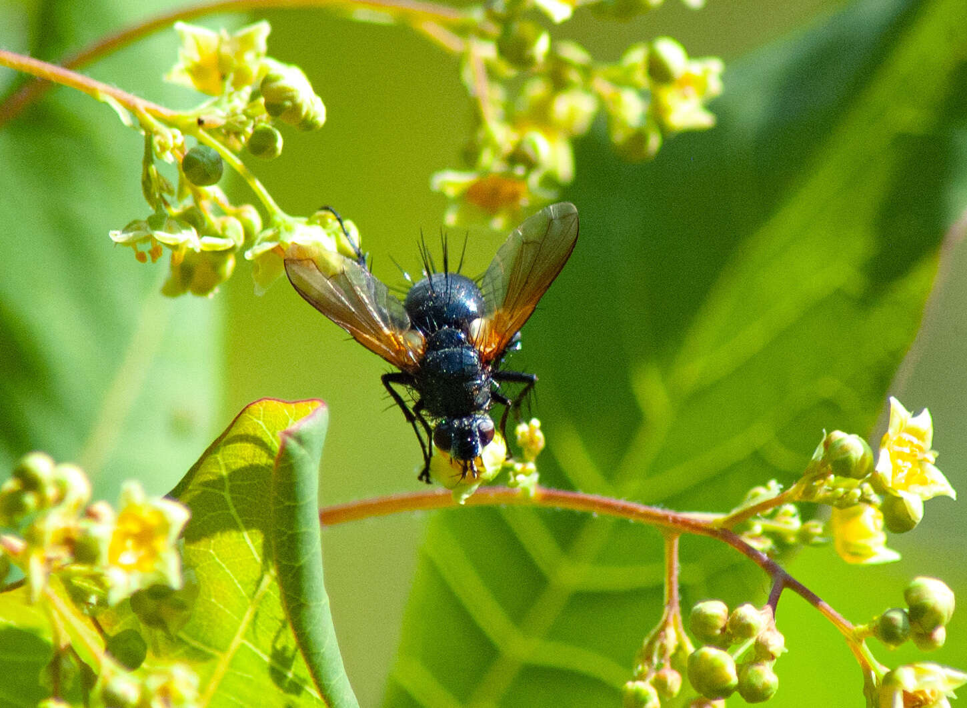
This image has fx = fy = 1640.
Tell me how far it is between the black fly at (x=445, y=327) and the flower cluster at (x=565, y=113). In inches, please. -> About 0.4 inches.
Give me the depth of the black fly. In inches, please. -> About 2.6 inches.
